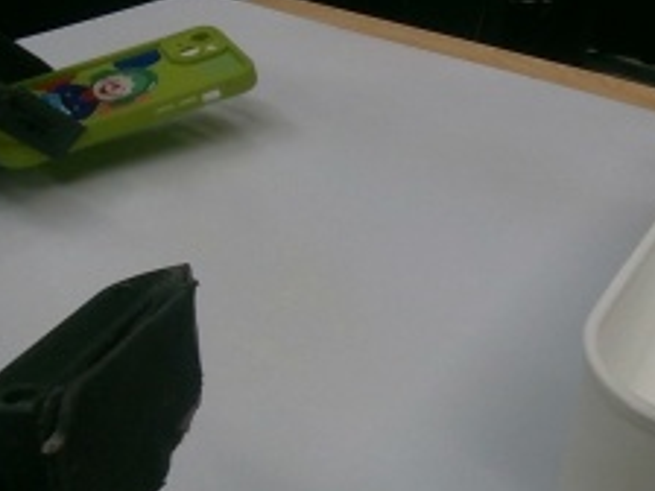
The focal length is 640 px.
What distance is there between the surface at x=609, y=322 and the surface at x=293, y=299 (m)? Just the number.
0.169
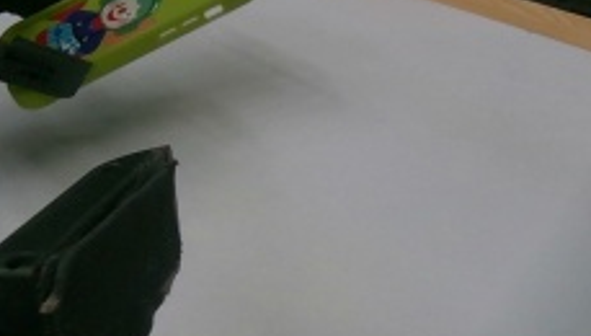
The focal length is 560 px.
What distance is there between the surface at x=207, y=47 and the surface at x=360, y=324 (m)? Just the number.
0.285
